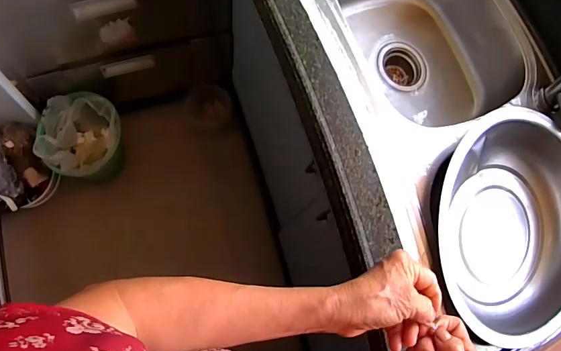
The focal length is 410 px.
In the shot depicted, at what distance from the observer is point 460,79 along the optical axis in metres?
0.798

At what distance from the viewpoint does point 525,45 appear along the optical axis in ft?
2.158

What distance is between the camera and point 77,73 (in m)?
1.047

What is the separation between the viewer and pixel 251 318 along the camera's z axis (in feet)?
1.053

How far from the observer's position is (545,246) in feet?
2.058

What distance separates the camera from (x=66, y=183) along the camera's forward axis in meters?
1.200

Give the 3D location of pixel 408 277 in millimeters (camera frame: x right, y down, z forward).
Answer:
(116, 91, 347)

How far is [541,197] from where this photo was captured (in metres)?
0.648

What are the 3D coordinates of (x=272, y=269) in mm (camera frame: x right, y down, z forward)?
(-15, 295, 1280)

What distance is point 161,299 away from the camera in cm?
31.2

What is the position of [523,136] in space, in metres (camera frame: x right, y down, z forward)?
(0.444, -0.043, 0.647)

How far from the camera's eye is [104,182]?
48.47 inches
